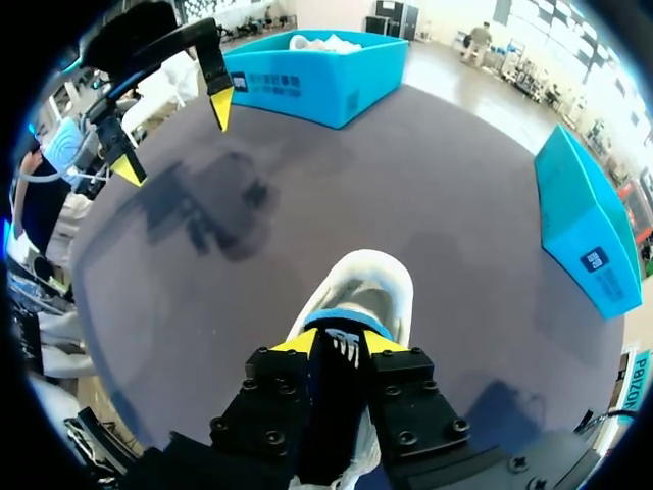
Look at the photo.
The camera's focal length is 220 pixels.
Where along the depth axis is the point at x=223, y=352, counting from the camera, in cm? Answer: 18.8
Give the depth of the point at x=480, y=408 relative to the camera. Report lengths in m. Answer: 0.160
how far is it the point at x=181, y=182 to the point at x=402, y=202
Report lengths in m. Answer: 0.368
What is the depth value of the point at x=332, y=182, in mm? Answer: 279
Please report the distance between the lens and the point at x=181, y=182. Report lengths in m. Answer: 0.288
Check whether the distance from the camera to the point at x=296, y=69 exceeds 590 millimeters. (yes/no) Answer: No
